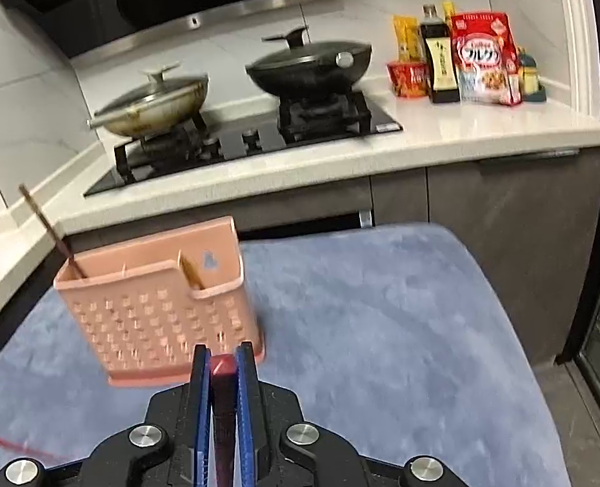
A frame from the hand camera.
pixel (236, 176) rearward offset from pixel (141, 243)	14.5 in
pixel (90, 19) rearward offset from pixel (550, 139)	8.9 in
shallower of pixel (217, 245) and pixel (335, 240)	pixel (217, 245)
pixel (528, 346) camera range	41.1 in
